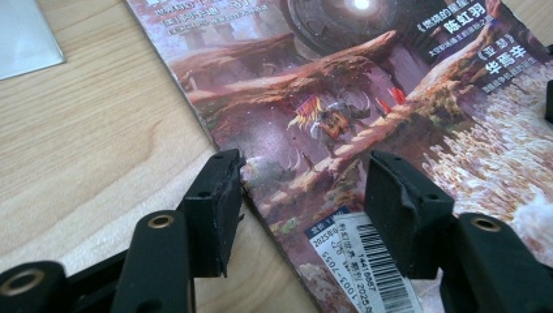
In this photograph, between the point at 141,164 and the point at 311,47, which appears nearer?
the point at 141,164

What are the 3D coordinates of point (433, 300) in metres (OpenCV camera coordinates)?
(0.046, 0.042, 0.083)

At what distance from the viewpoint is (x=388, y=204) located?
81 millimetres

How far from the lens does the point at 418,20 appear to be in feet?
0.542

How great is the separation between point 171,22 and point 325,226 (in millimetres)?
129

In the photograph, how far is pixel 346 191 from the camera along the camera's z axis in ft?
0.319

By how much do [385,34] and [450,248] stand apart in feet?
0.434

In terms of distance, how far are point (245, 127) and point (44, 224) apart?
7.6 cm

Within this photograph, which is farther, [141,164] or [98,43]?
[98,43]

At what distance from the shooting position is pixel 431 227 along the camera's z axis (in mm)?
67

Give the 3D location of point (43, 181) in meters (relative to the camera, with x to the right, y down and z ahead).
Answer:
(-0.085, 0.009, 0.103)

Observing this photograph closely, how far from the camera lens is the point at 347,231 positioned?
91mm

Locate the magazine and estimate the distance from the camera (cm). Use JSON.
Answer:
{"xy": [364, 84], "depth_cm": 13.4}

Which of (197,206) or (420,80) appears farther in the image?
(420,80)

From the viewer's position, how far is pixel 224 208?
7.7 cm

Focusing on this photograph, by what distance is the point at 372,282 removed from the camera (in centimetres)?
8.2

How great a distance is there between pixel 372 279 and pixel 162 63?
0.132 meters

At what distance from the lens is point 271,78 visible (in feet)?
0.415
